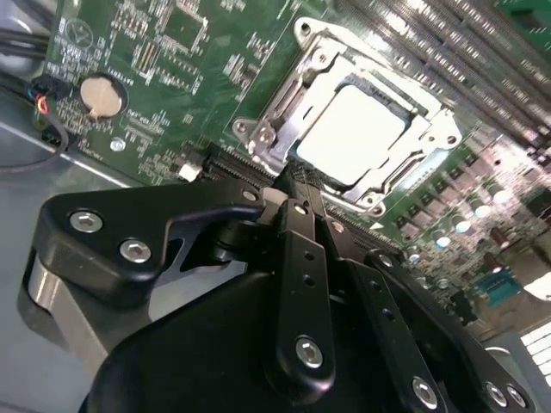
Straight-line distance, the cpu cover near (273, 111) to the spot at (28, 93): 11.2 centimetres.
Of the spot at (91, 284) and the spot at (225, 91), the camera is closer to the spot at (91, 284).
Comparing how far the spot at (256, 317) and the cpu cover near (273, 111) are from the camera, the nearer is the spot at (256, 317).
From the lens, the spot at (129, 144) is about 18.5 centimetres away.
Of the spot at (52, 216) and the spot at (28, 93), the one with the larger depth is the spot at (28, 93).
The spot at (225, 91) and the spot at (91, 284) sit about 12.3 centimetres from each other.
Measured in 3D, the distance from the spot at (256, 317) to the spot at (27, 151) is 16.4 centimetres.
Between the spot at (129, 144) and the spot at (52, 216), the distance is 12.7 centimetres.
